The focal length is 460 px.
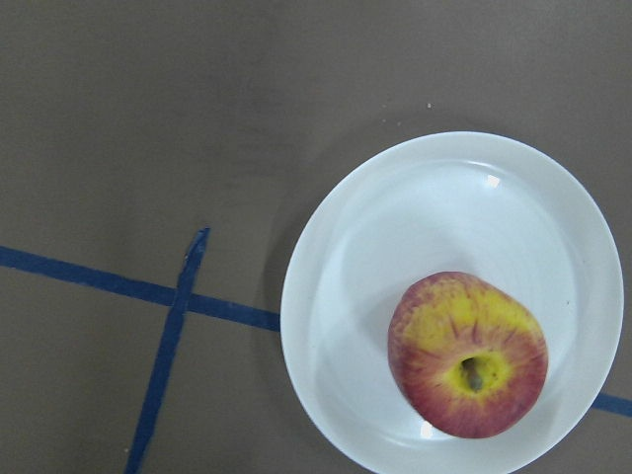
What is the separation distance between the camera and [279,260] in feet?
0.81

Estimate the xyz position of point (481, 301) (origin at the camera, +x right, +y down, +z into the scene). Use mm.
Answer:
(73, 27, 203)

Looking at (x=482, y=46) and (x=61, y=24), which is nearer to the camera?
(x=61, y=24)

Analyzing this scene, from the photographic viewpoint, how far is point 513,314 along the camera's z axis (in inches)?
7.95

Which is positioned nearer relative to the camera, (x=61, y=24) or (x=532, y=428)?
(x=61, y=24)

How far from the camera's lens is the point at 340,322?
0.25 meters

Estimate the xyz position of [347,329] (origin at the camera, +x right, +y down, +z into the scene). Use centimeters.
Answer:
(1.7, 4.9, 24.9)

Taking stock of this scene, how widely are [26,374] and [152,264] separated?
8.7 cm

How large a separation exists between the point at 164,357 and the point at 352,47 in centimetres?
19.2

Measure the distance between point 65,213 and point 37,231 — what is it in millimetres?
17

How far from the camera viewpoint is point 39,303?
0.776 ft

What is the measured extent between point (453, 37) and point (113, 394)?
26.5 centimetres

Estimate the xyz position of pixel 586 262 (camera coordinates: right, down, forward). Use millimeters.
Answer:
(151, 13, 257)

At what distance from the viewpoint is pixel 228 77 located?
23.9cm

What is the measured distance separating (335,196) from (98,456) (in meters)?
0.19

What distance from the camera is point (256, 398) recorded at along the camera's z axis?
0.818 ft

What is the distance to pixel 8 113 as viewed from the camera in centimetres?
22.9

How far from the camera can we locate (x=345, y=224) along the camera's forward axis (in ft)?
0.80

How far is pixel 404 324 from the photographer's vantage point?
0.703 ft

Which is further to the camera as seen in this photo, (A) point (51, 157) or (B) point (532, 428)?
(B) point (532, 428)

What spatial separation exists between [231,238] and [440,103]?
0.14 m
